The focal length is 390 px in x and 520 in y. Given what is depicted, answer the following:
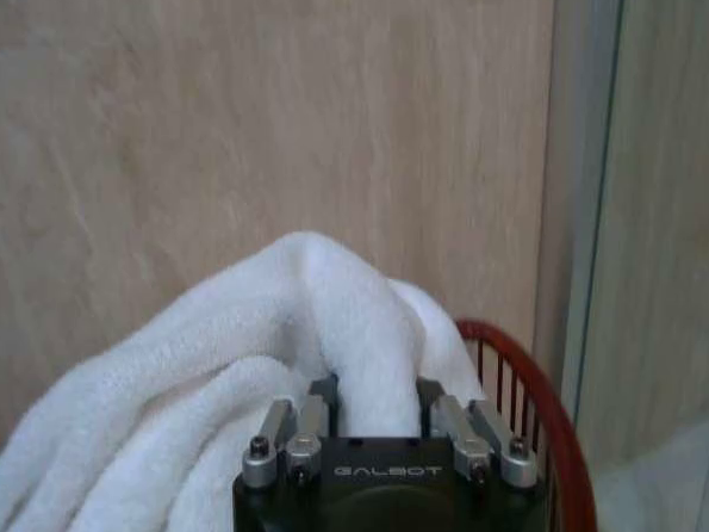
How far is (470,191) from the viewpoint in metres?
0.367

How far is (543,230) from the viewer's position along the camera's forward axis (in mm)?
399

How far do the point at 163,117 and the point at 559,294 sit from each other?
394mm

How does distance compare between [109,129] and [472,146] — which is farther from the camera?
[472,146]

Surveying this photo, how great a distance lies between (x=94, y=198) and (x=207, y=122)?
3.57 inches

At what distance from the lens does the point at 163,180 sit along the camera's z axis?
11.29 inches

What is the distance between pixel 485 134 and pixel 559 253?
5.03 inches

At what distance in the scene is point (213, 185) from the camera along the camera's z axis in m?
0.298

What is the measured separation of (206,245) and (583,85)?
34.4 centimetres

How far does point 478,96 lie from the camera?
34.5 centimetres

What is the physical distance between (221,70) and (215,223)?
86 mm

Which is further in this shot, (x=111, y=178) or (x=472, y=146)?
(x=472, y=146)

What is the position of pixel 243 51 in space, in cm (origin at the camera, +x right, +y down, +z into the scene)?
(-8.1, -11.8, 28.2)

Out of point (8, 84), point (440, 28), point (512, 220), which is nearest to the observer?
point (8, 84)

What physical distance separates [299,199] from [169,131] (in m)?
0.103

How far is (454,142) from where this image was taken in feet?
1.146

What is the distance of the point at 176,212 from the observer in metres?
0.295

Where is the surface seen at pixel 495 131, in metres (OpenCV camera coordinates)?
(0.132, -0.094, 0.358)

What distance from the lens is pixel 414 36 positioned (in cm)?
31.6

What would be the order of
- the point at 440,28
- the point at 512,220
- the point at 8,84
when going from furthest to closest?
1. the point at 512,220
2. the point at 440,28
3. the point at 8,84

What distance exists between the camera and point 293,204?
0.320 metres

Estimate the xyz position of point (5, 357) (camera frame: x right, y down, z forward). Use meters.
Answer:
(-0.259, 0.051, 0.284)

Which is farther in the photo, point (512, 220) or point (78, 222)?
point (512, 220)
